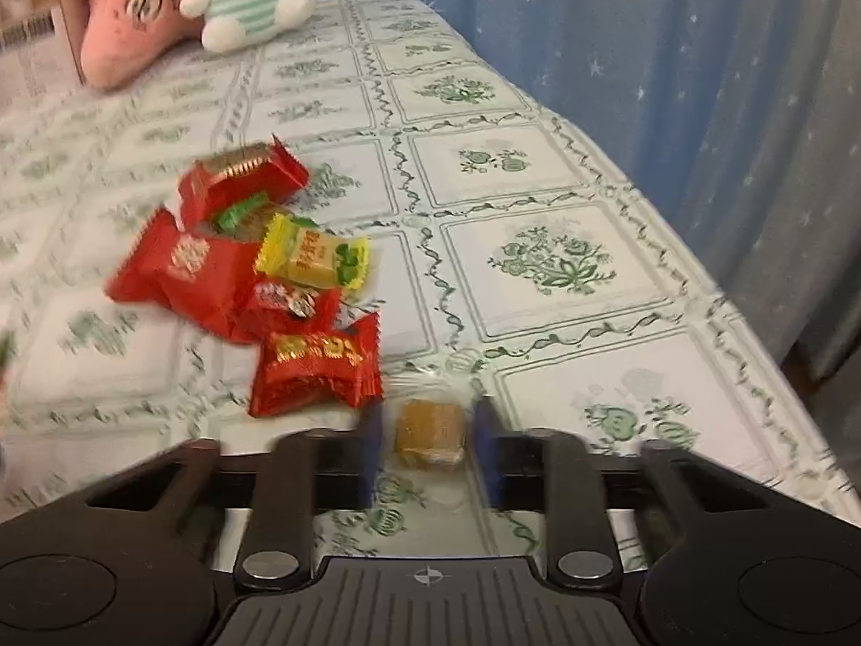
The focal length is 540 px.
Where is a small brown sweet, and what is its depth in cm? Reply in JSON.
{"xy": [430, 428], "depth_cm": 16.4}
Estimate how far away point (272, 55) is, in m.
0.45
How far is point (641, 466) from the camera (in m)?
0.08
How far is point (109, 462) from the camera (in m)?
0.16
